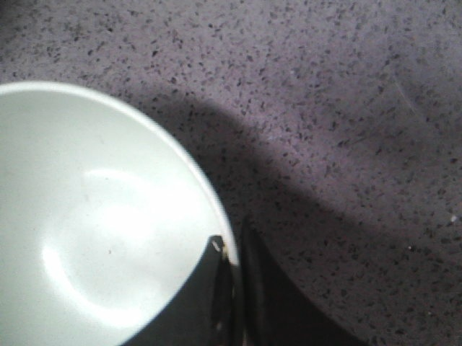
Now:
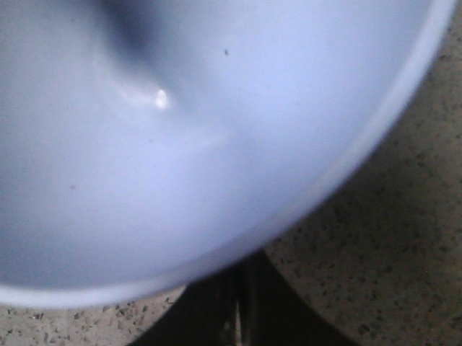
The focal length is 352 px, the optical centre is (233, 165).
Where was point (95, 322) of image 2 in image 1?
out of view
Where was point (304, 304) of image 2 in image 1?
on the gripper
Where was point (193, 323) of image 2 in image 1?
on the gripper
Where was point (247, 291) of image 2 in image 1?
on the gripper
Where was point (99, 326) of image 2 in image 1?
out of view
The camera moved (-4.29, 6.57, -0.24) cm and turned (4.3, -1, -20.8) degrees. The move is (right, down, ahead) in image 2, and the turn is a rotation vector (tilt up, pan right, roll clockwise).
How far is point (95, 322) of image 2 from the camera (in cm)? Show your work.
Same point in image 1: out of view, so can't triangulate
Estimated depth ≈ 15.2 cm
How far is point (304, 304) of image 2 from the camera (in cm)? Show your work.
Same point in image 1: it moves with the camera, so can't triangulate
Estimated depth ≈ 7.5 cm
